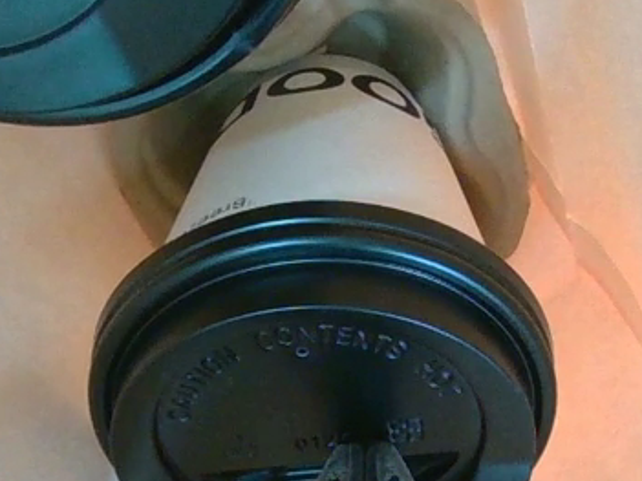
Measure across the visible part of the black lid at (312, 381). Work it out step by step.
Physical span: about 8.1 cm
Opposite edges: (92, 401), (551, 360)
Apparent span = sqrt((551 - 92)^2 + (401 - 360)^2) = 461 px
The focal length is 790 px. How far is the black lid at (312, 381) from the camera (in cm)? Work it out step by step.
Distance from the camera = focal length * physical span / apparent span = 790 * 8.1 / 461 = 13.9 cm
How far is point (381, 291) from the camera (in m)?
0.127
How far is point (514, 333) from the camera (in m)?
0.137
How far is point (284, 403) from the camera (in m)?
0.140
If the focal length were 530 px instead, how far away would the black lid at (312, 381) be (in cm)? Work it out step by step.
Distance from the camera = focal length * physical span / apparent span = 530 * 8.1 / 461 = 9.3 cm
